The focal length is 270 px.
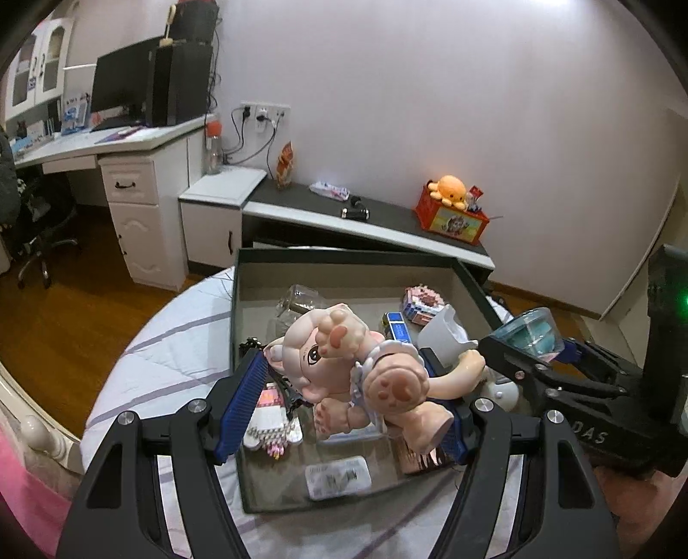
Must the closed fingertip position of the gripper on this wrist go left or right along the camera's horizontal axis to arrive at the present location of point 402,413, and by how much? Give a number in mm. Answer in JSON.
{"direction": "right", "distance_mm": 20}

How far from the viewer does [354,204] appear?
3.777ft

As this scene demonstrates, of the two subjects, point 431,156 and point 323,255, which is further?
point 431,156

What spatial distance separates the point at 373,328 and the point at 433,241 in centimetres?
94.0

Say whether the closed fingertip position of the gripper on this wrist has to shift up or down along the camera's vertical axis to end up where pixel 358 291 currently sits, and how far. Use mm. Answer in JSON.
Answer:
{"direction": "up", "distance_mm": 25}

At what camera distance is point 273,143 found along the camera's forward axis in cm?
111.5

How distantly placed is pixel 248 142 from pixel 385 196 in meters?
0.741

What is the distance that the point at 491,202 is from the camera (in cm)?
125.7

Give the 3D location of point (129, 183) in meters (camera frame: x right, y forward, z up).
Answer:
(-0.760, 0.694, 0.363)

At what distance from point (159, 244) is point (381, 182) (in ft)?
3.483

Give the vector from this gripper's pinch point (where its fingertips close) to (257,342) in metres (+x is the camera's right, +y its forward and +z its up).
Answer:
(-0.070, 0.091, -0.017)

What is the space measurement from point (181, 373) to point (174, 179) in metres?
0.954

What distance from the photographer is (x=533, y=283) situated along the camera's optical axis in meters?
1.625

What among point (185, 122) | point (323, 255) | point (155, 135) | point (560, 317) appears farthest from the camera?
point (560, 317)

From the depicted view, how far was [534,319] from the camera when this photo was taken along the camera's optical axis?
142 mm

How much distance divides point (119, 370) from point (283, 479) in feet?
0.572

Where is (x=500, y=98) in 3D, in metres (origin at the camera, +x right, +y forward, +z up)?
(0.789, 0.867, 0.896)

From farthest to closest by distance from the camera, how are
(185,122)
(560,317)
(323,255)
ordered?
(560,317)
(185,122)
(323,255)

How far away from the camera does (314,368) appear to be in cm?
9.2

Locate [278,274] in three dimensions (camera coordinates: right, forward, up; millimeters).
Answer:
(-62, 273, 9)

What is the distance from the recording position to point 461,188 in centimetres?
103.4

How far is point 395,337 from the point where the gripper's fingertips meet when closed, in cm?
14.0

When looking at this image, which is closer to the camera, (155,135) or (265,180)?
(155,135)

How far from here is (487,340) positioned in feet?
0.460

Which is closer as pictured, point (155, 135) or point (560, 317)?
point (155, 135)

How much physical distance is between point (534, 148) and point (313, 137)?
118.7 cm

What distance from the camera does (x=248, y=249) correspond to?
0.249 metres
